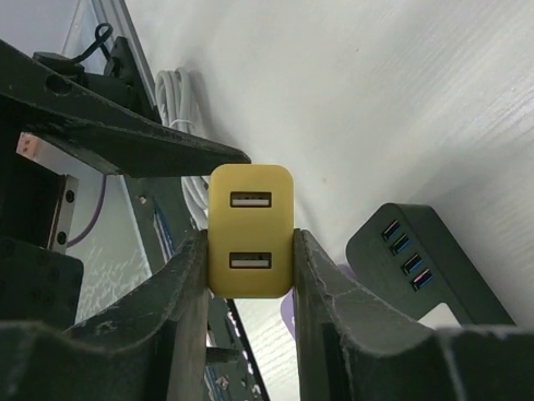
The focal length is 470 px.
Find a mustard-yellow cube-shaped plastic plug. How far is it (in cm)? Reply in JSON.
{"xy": [250, 195], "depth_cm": 14.1}
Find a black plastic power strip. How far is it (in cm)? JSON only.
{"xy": [411, 264], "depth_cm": 24.2}
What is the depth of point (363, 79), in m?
0.311
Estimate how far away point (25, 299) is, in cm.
18.4
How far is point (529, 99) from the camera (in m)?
0.229
